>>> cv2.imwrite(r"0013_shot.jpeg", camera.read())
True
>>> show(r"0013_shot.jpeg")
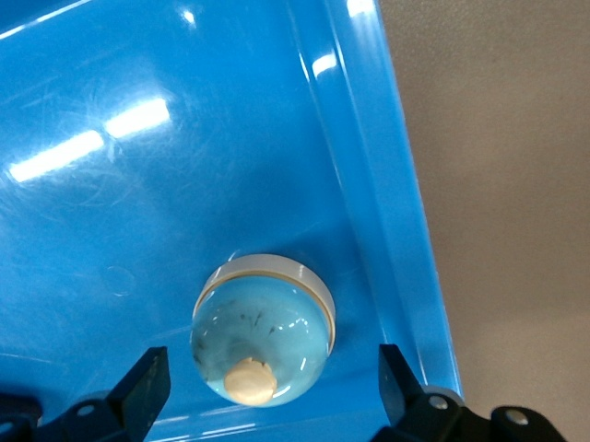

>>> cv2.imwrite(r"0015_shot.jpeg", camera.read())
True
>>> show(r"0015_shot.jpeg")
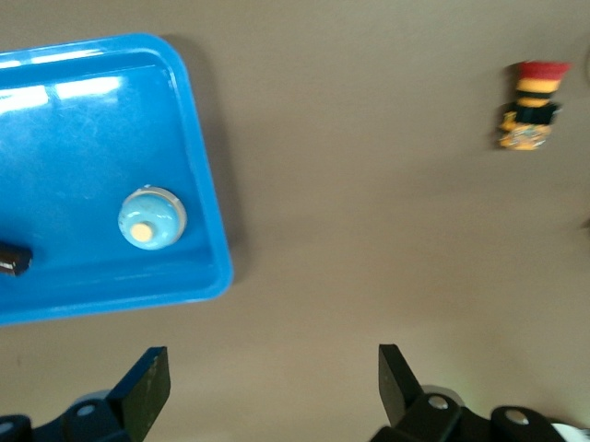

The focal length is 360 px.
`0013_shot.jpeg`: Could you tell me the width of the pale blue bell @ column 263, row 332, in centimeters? 6
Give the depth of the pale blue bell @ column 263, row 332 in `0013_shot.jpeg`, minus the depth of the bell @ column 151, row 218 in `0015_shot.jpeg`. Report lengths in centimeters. -21
